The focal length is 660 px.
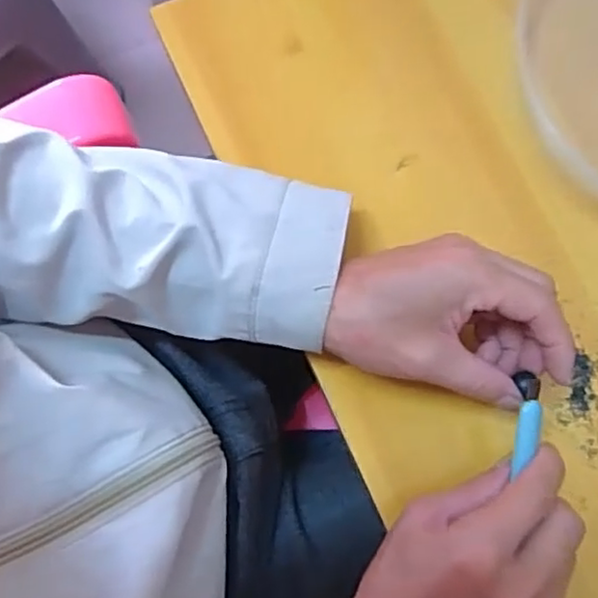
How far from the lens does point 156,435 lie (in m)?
0.336

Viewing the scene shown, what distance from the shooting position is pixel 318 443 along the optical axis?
0.530m

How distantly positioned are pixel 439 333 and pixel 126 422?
162mm

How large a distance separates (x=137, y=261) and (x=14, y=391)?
87mm

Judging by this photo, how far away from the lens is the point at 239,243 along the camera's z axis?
339mm

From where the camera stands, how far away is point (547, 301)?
1.050 ft

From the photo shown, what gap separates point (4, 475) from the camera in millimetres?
320

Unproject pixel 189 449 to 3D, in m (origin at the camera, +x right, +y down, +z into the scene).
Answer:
(-0.057, 0.080, 0.344)

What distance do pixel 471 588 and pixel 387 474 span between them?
0.325 feet

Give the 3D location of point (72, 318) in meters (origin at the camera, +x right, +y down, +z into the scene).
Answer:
(-0.124, 0.012, 0.363)

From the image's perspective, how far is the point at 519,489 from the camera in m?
0.308

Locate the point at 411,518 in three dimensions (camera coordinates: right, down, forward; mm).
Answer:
(57, 112, 329)

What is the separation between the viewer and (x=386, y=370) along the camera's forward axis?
335 mm

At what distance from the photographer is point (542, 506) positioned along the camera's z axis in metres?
0.303

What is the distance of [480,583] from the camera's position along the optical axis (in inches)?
11.11
